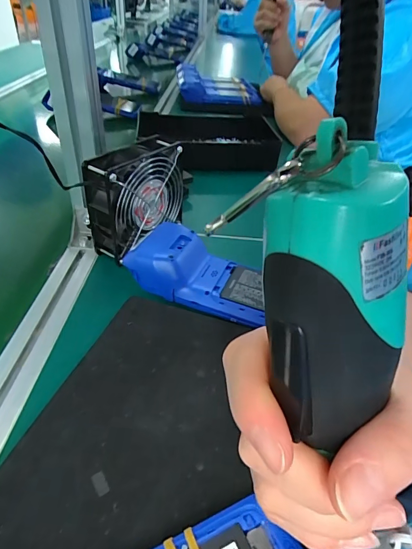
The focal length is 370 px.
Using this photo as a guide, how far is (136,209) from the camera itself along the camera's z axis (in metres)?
0.417

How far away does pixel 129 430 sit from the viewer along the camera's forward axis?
27.4 cm

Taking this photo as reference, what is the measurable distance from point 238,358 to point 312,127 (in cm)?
71.9

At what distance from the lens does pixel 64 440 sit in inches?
10.39

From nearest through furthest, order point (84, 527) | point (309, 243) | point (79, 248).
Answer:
point (309, 243) → point (84, 527) → point (79, 248)

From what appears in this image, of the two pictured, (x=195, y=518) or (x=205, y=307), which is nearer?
(x=195, y=518)

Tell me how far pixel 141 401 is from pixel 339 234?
9.68 inches

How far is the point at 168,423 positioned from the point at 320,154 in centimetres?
24.0

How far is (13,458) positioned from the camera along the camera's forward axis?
0.824 ft

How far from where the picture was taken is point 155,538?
223 millimetres

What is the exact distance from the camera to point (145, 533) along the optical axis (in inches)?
8.85

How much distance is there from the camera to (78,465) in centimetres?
25.2

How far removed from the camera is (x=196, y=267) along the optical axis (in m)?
0.395

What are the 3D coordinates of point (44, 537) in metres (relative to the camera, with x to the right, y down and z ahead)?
(-0.096, 0.157, 0.221)

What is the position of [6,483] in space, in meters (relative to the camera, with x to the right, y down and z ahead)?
(-0.129, 0.135, 0.239)

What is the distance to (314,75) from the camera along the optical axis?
897 mm

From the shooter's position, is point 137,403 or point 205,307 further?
point 205,307

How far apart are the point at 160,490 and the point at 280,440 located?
175 millimetres

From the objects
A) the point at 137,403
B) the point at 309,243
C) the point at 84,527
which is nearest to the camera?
the point at 309,243

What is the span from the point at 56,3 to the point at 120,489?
1.316 feet

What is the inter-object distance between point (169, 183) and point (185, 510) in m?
0.337

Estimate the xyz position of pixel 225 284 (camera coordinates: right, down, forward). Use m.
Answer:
(0.021, 0.010, 0.391)
